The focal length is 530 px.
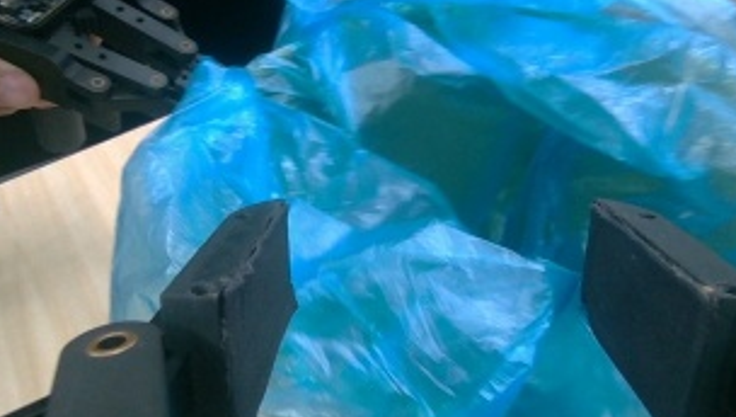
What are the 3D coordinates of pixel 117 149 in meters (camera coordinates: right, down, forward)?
(-0.244, -0.058, 0.522)

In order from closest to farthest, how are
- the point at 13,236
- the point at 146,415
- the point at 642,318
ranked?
the point at 146,415 < the point at 642,318 < the point at 13,236

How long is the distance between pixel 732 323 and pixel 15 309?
45.2 centimetres

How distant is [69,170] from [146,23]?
29.8 centimetres

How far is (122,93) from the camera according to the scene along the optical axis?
25.2 cm

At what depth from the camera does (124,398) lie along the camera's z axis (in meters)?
0.057

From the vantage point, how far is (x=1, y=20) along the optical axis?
0.238 meters

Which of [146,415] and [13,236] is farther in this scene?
[13,236]

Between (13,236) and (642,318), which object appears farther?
(13,236)

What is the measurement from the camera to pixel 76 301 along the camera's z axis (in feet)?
1.298

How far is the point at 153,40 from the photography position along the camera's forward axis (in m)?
0.264

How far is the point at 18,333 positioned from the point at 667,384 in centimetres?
42.5

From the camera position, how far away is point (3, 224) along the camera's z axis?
45.8cm

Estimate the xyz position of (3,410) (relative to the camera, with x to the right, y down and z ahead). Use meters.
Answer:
(-0.228, 0.127, 0.340)

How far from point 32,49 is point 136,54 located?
4.6cm

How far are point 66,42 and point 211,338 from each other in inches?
9.29

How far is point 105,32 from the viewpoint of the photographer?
0.867ft

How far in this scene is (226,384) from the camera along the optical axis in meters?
0.069

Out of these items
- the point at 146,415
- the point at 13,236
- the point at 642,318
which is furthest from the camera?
the point at 13,236

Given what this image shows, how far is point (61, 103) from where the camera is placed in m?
0.253

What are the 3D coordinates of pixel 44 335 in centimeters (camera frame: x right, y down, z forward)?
(-22.5, 8.9, 37.7)
